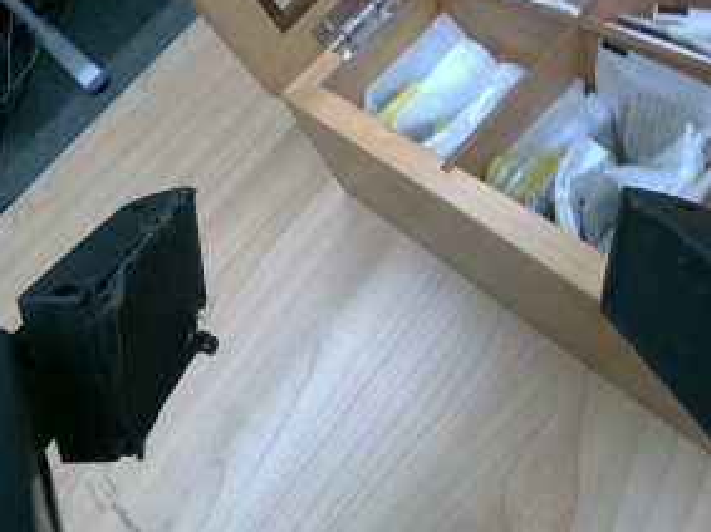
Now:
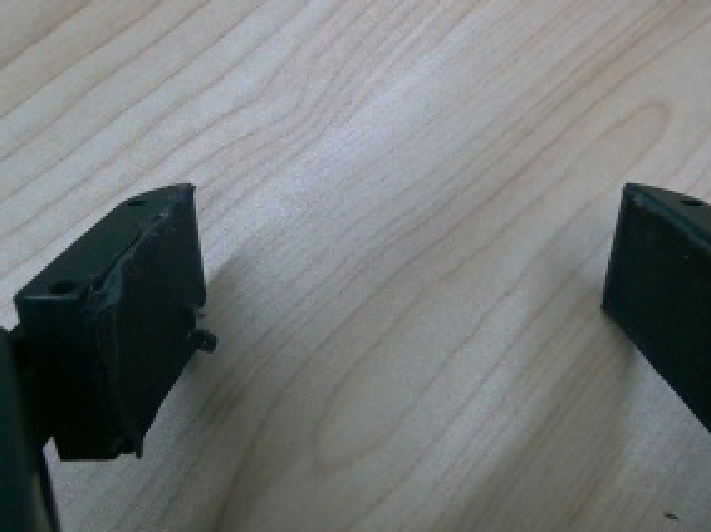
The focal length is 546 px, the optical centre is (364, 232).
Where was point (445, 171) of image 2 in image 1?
out of view
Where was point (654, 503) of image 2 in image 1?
out of view
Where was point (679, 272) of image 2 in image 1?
on the gripper
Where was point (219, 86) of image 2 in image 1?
out of view
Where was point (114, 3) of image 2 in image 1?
out of view
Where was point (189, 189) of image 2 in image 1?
on the gripper
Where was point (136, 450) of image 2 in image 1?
on the gripper
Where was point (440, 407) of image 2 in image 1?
out of view
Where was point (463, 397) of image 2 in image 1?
out of view
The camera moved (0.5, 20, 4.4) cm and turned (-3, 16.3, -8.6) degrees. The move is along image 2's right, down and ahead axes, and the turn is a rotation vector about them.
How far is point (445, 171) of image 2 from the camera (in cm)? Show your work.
Match in image 1: out of view, so can't triangulate
Depth ≈ 11.3 cm
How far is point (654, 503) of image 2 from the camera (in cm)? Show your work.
Match in image 1: out of view, so can't triangulate
Depth ≈ 8.7 cm
